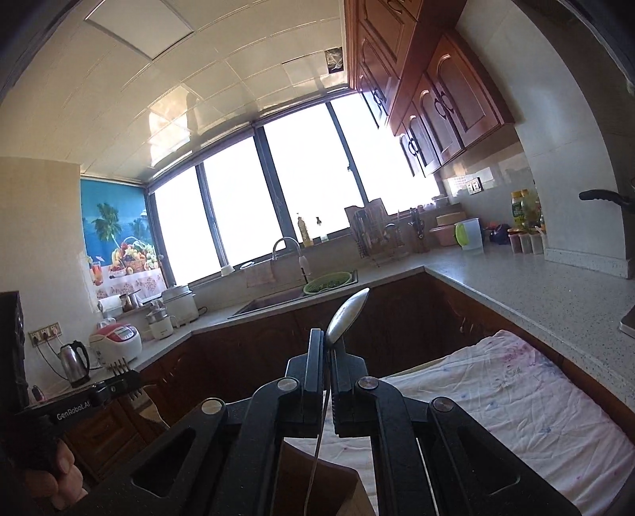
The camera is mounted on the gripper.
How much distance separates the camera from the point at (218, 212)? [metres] Roughly 2.03 m.
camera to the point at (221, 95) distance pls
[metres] Roughly 1.31 m.
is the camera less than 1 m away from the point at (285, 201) No.
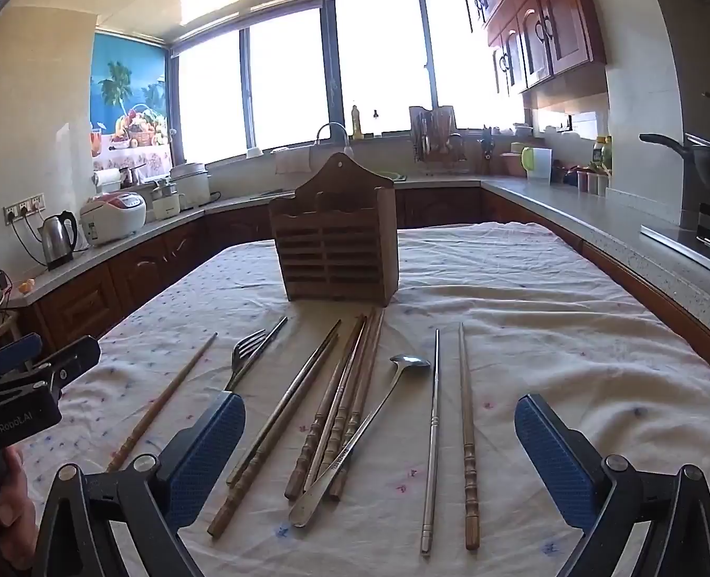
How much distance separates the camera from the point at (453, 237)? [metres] Roughly 0.63 m.
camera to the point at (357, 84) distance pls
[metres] Roughly 1.88 m.
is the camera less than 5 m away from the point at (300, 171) Yes.
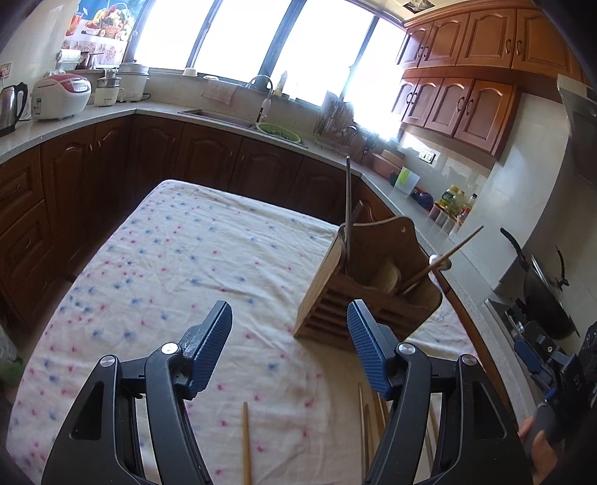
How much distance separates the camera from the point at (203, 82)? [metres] Roughly 1.35 m.
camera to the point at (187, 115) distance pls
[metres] Roughly 1.04 m.
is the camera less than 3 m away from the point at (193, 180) Yes.
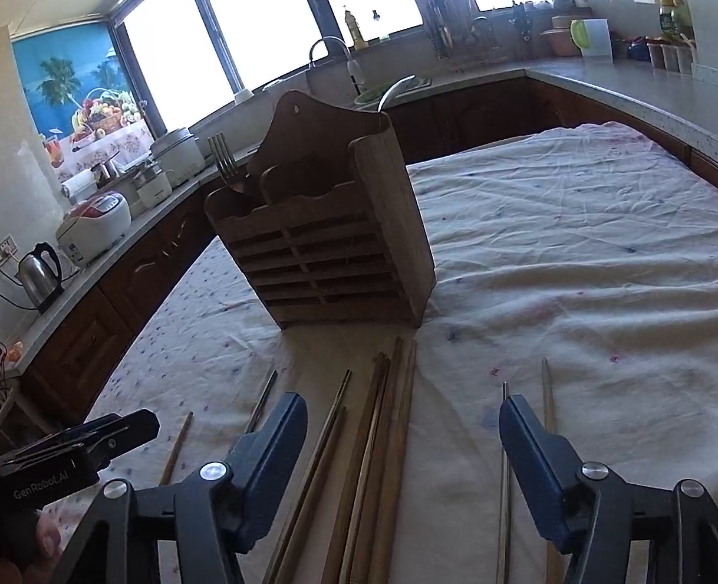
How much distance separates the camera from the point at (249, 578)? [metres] Roughly 0.15 m.
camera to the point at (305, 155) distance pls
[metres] Roughly 0.28 m.
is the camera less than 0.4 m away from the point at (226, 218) Yes.
